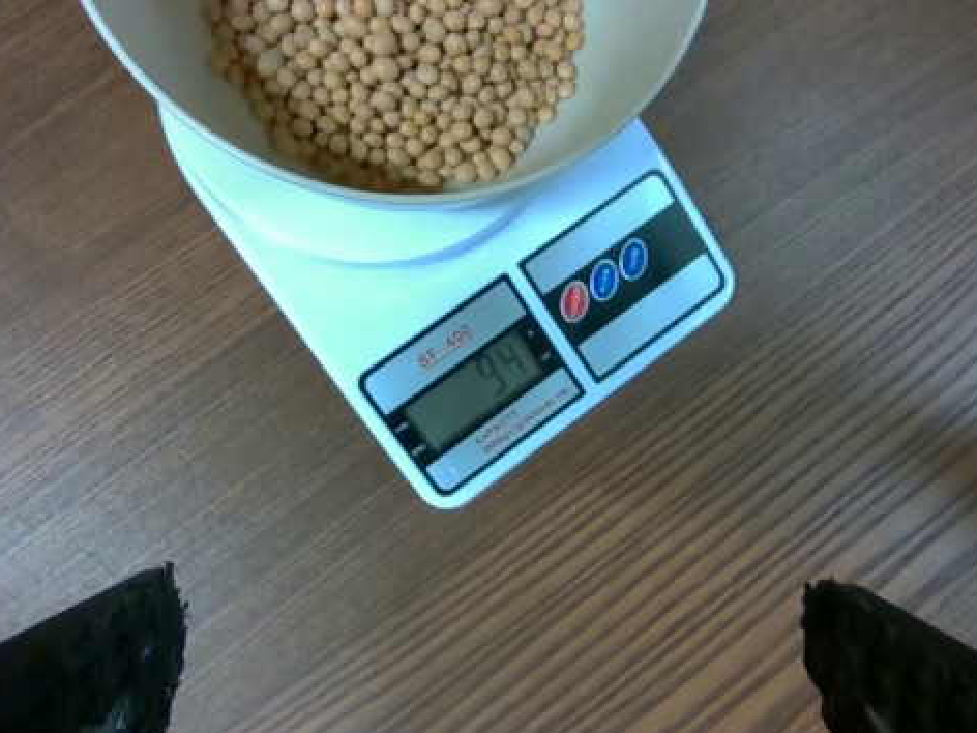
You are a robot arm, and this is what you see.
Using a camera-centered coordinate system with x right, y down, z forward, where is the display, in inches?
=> (-0.2, 0.0, 9.9)
